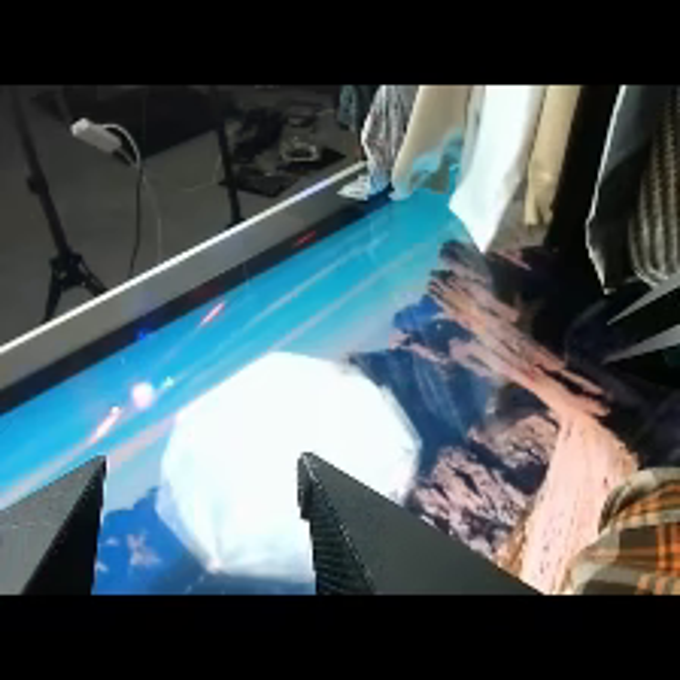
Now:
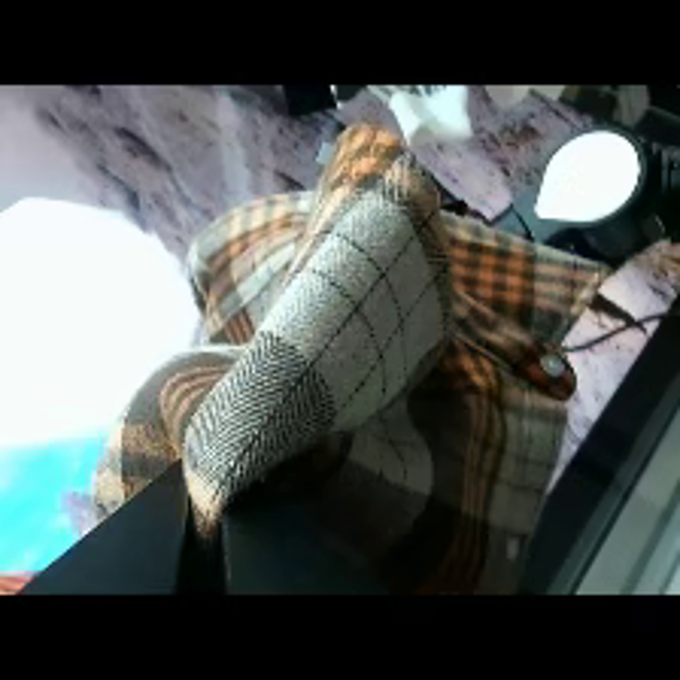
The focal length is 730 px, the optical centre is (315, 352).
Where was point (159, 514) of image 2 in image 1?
on the gripper
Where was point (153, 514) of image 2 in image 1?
on the gripper
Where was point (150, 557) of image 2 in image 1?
on the gripper
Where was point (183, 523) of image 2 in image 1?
on the gripper
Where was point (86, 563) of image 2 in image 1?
on the gripper
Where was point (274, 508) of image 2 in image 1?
on the gripper
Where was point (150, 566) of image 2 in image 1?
on the gripper
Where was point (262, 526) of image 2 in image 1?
on the gripper
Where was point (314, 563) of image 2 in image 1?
on the gripper
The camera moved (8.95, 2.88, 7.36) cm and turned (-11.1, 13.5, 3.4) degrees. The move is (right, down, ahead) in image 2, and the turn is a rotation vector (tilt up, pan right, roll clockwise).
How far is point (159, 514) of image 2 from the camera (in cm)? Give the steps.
Match in image 1: it moves with the camera, so can't triangulate
Depth ~ 12.6 cm
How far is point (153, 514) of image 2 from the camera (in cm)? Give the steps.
Match in image 1: it moves with the camera, so can't triangulate
Depth ~ 12.5 cm
